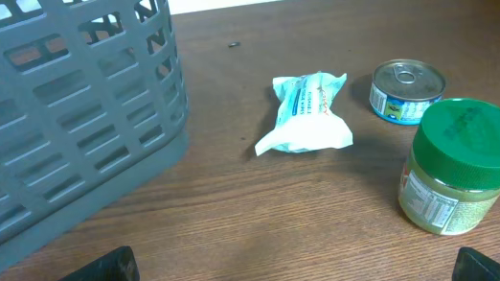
jaws-to-basket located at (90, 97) translation (inches; use signs: + is right and up and forward): -5.4, +0.7, +5.0
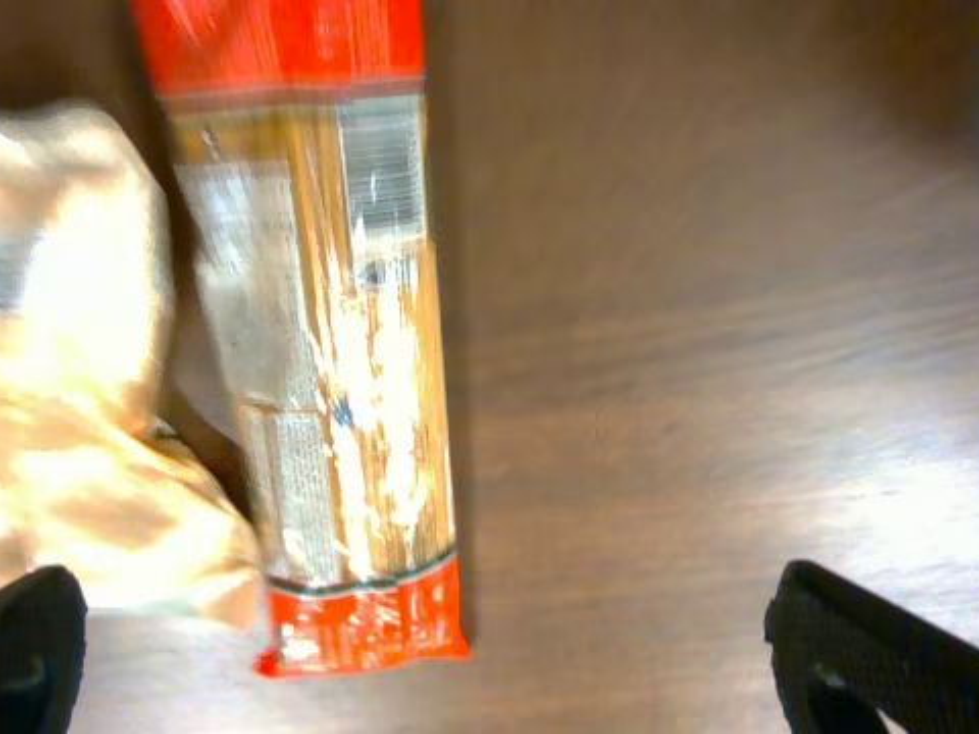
jaws-to-orange pack translation (inches; positive means right and up and forward): -1.9, +2.5, +5.5
